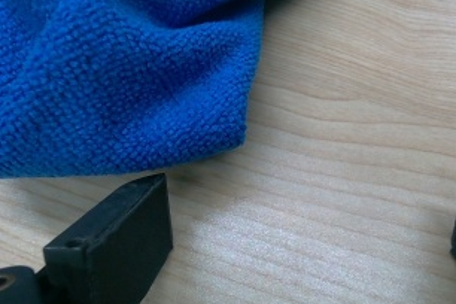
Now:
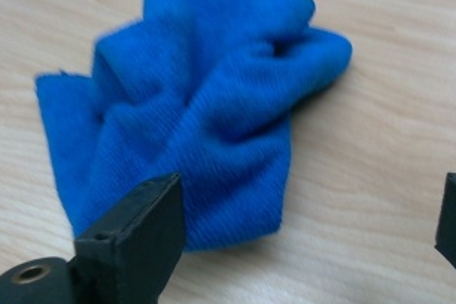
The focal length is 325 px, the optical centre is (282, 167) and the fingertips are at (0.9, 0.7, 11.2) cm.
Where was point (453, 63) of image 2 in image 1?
out of view
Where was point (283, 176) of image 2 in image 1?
[248, 70]
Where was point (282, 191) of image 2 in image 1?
[246, 89]
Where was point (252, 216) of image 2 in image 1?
[202, 120]
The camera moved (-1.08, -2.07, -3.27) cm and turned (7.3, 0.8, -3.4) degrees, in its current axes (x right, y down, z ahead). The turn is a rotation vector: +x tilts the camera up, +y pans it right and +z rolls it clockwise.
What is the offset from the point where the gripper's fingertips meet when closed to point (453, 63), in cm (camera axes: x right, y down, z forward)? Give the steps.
In image 1: out of view, so can't triangulate
Depth by eye ≈ 22.2 cm
Right of the camera ≈ 11.8 cm
Down from the camera ≈ -7.2 cm
From the fingertips = (right, down, depth) − fingertips = (11.8, -7.2, 22.2) − (0.9, 0.7, 11.2) = (10.9, -7.9, 11.0) cm
Between the fingers? no
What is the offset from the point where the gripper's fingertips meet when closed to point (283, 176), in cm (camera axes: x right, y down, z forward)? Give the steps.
In image 1: (248, 70)
Lens distortion: small
With the camera's turn undone = (248, 70) rotated by (-7.3, -0.8, 3.4) degrees = (249, 112)
Shift in y = 112 − 176 = -64 px
Pixels from centre = 112 − 167 = -55 px
Depth = (focal length × move down − pixels from centre × move ahead) / shift = (325 × (-2.07) − (-55) × (-3.27)) / (-64) = (-672.75 − 179.85) / (-64) = -852.6 / (-64) = 13.3 cm
Right of the camera = (x − centre x) × depth / focal length = (283 − 282) × 13.3 / 325 = 0.0 cm
Down from the camera = (y − centre y) × depth / focal length = (176 − 167) × 13.3 / 325 = 0.4 cm
From the fingertips = (right, down, depth) − fingertips = (0.0, 0.4, 13.3) − (0.9, 0.7, 11.2) = (-0.9, -0.3, 2.1) cm
Between the fingers? no
